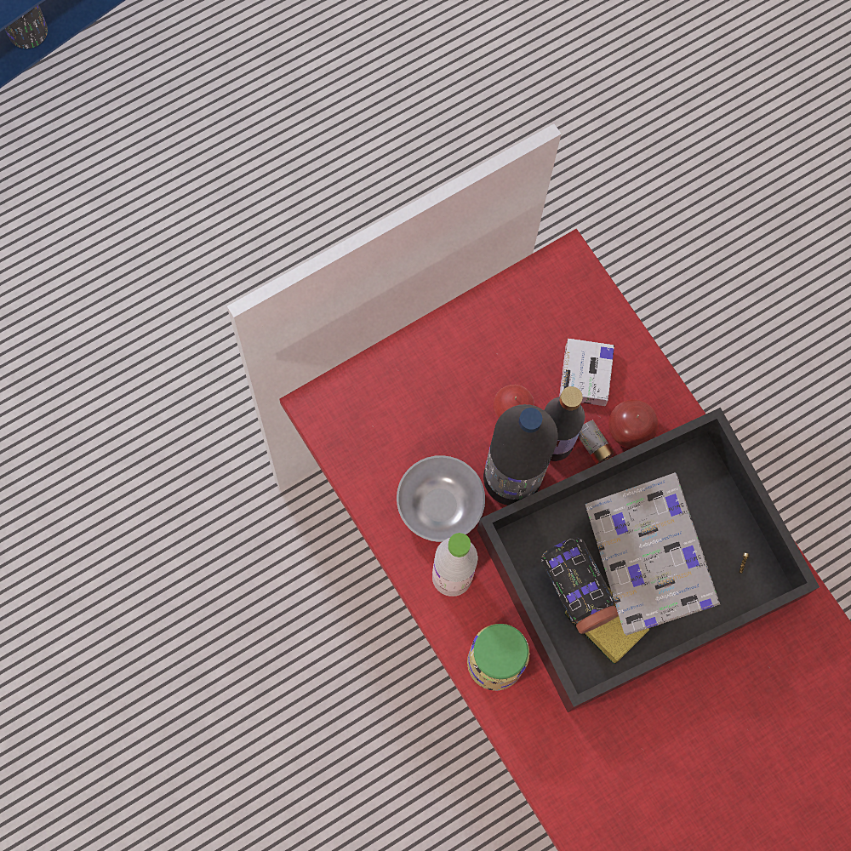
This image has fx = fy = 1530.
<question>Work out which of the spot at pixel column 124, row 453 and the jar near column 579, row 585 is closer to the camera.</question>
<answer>jar near column 579, row 585</answer>
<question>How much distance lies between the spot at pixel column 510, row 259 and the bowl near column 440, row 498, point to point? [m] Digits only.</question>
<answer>0.58</answer>
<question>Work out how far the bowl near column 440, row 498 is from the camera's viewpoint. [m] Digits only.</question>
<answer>2.30</answer>
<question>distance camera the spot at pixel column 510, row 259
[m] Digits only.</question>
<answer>2.70</answer>
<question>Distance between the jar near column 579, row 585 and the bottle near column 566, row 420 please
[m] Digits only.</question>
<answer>0.23</answer>
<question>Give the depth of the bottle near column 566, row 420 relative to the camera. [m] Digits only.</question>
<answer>2.16</answer>
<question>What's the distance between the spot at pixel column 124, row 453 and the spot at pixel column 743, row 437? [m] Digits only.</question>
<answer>1.31</answer>
